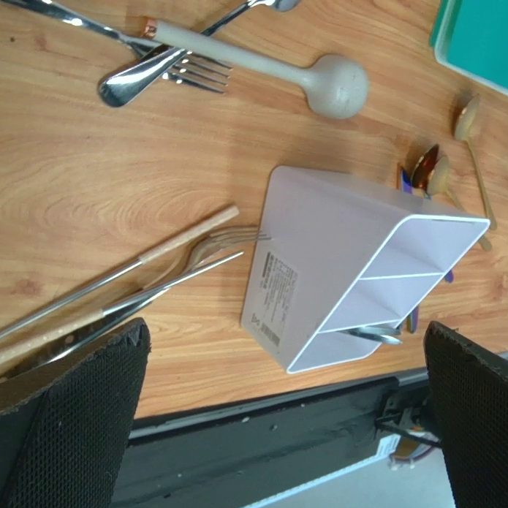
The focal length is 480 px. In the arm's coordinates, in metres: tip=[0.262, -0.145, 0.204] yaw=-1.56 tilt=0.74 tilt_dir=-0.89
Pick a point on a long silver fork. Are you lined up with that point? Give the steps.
Long silver fork: at (194, 74)
Going straight down, the gripper lands at: (101, 186)
Error right in the image ≈ 0.067 m
Error up in the image ≈ 0.064 m
Image right, in the arm's axes = (cos(yaw), sin(yaw)) = (cos(-1.56), sin(-1.56)) = (0.011, -1.000)
Image up, in the arm's axes = (-sin(yaw), cos(yaw)) = (1.000, 0.011)
Move = error right × image right + error up × image up = 0.067 × (0.011, -1.000) + 0.064 × (1.000, 0.011) = (0.065, -0.066) m
Goal = tip + move = (0.262, -0.145) + (0.065, -0.066) = (0.327, -0.211) m
Distance to move = √(0.065² + (-0.066)²) = 0.093 m
Lined up (within 0.02 m)? 0.093 ≥ 0.02, so no
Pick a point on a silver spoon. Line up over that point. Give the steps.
Silver spoon: at (126, 81)
Going straight down, the gripper lands at: (101, 186)
Error right in the image ≈ 0.022 m
Error up in the image ≈ 0.061 m
Image right, in the arm's axes = (cos(yaw), sin(yaw)) = (cos(-1.56), sin(-1.56)) = (0.011, -1.000)
Image up, in the arm's axes = (-sin(yaw), cos(yaw)) = (1.000, 0.011)
Move = error right × image right + error up × image up = 0.022 × (0.011, -1.000) + 0.061 × (1.000, 0.011) = (0.061, -0.021) m
Goal = tip + move = (0.262, -0.145) + (0.061, -0.021) = (0.323, -0.166) m
Distance to move = √(0.061² + (-0.021)²) = 0.065 m
Lined up already (within 0.02 m)? 0.065 ≥ 0.02, so no
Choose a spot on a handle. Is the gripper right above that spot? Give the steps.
Handle: at (28, 344)
Going straight down, the gripper lands at: (101, 186)
Error right in the image ≈ -0.061 m
Error up in the image ≈ -0.092 m
Image right, in the arm's axes = (cos(yaw), sin(yaw)) = (cos(-1.56), sin(-1.56)) = (0.011, -1.000)
Image up, in the arm's axes = (-sin(yaw), cos(yaw)) = (1.000, 0.011)
Move = error right × image right + error up × image up = -0.061 × (0.011, -1.000) + (-0.092) × (1.000, 0.011) = (-0.093, 0.060) m
Goal = tip + move = (0.262, -0.145) + (-0.093, 0.060) = (0.169, -0.085) m
Distance to move = √((-0.093)² + 0.060²) = 0.111 m
Lined up (within 0.02 m)? 0.111 ≥ 0.02, so no
